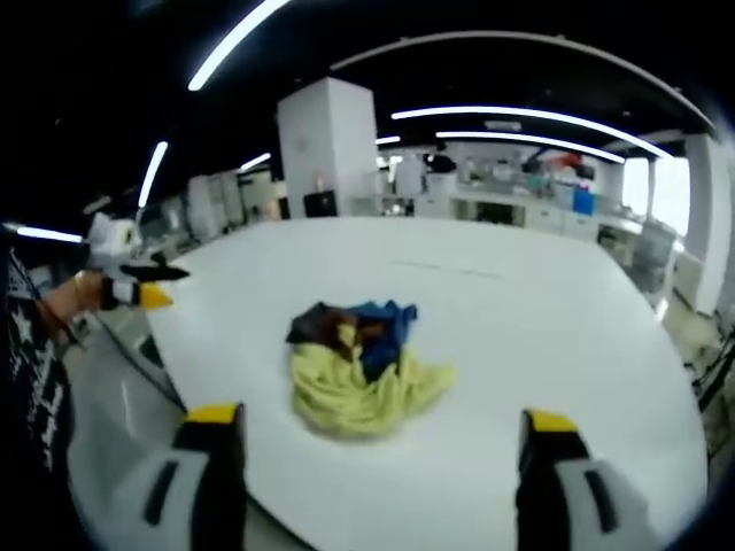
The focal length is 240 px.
camera range to the surface at 261,270:
0.71 metres
camera depth of the garment seen at 356,366:
0.27 metres
direct distance the surface at 261,270–the garment seen at 356,366:
0.58 metres
more remote of the surface at 580,362 and the surface at 518,144:
the surface at 518,144
depth at the surface at 334,198:
2.77 metres
true distance the surface at 523,136 to the surface at 310,220:
6.39 metres
